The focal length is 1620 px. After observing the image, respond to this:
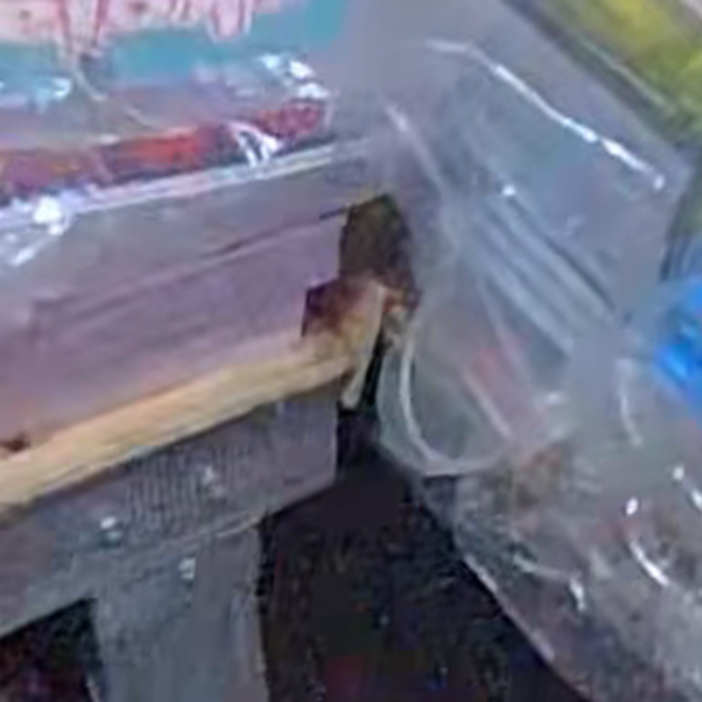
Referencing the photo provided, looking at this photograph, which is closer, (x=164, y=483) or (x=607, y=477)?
(x=607, y=477)

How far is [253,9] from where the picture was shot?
59.4cm

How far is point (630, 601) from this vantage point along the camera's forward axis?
20.62 inches

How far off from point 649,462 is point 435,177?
0.420 ft

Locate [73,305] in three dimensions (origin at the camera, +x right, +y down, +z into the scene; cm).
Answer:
(-9.1, -1.4, 54.2)

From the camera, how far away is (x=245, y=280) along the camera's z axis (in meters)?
0.594

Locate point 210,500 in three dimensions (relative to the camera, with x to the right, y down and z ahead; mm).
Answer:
(-56, 59, 648)

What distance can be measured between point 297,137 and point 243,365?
0.104m

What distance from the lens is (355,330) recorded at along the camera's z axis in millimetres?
626

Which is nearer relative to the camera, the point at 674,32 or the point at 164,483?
the point at 674,32

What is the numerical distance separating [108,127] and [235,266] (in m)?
0.071

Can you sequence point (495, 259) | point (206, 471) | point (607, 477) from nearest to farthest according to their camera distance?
1. point (607, 477)
2. point (495, 259)
3. point (206, 471)

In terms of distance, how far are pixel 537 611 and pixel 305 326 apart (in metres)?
0.155

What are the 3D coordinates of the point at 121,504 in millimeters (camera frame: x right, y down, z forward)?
(-87, 58, 615)

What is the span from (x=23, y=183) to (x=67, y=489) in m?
0.120

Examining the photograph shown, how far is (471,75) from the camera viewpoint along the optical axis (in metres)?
0.524

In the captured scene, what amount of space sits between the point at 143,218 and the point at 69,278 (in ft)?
0.102

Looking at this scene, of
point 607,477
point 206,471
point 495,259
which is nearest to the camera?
point 607,477

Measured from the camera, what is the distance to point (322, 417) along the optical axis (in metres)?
0.637

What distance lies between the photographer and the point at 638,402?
514mm

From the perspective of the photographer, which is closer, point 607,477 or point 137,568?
point 607,477

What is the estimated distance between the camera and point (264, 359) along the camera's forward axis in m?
0.624

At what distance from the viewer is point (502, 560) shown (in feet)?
1.776
